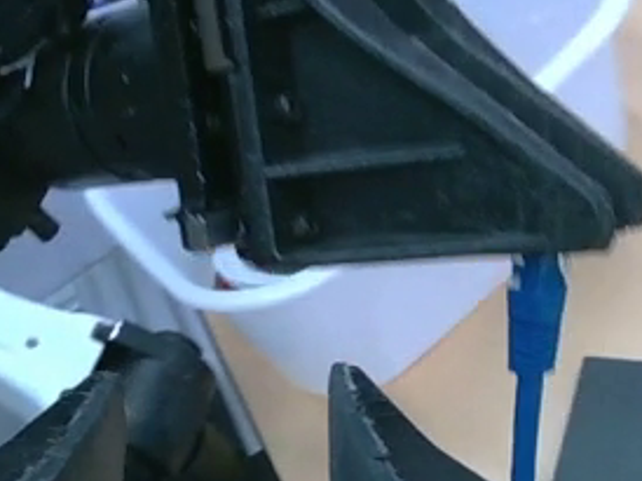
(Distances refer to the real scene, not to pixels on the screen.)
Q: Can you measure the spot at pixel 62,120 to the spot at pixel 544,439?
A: About 0.358 m.
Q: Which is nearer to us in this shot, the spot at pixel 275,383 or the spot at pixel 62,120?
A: The spot at pixel 62,120.
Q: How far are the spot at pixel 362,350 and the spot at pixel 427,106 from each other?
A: About 0.362 m.
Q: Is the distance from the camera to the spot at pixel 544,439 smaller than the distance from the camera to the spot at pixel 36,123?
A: No.
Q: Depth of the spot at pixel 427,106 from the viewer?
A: About 0.215 m.
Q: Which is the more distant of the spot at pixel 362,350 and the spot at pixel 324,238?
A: The spot at pixel 362,350.
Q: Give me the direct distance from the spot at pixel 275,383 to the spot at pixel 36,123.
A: About 0.377 m.
